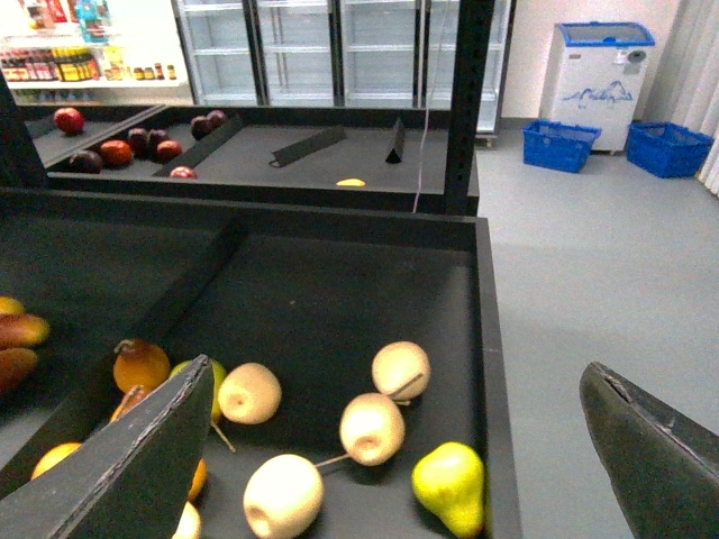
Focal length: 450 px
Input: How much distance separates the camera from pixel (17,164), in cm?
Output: 106.3 centimetres
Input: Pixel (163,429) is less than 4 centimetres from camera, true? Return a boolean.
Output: False
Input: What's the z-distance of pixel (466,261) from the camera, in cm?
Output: 91.3 centimetres
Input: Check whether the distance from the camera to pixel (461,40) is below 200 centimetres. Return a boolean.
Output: True
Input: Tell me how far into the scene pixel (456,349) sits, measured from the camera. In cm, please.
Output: 69.7 centimetres
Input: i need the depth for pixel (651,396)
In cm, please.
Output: 8.6 centimetres
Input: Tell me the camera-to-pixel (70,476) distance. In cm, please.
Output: 6.5 centimetres
